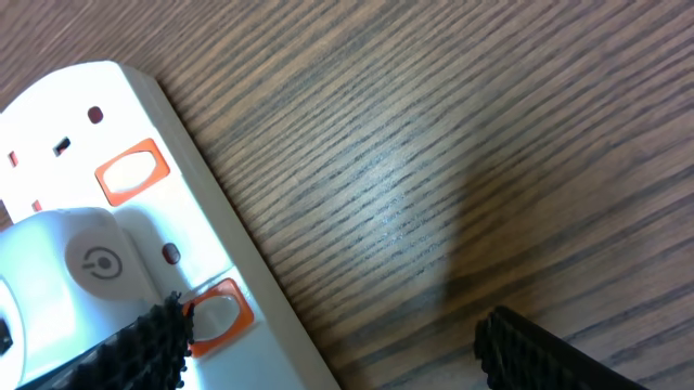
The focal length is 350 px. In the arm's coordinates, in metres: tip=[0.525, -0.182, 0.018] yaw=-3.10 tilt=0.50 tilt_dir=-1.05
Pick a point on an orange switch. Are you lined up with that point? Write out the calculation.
Orange switch: pixel (217, 314)
Where the gripper would land: (362, 296)
Error right in the image ≈ -0.040 m
Error up in the image ≈ -0.002 m
Image right, in the arm's axes = (cos(yaw), sin(yaw)) = (cos(-3.10), sin(-3.10)) = (-0.999, -0.042)
Image up, in the arm's axes = (-sin(yaw), cos(yaw)) = (0.042, -0.999)
Move = error right * image right + error up * image up = -0.040 * (-0.999, -0.042) + (-0.002) * (0.042, -0.999) = (0.040, 0.004) m
Goal = tip + move = (0.525, -0.182) + (0.040, 0.004) = (0.565, -0.178) m
Distance to move = sqrt(0.040^2 + 0.004^2) = 0.040 m
Lined up (within 0.02 m)? 0.040 >= 0.02, so no
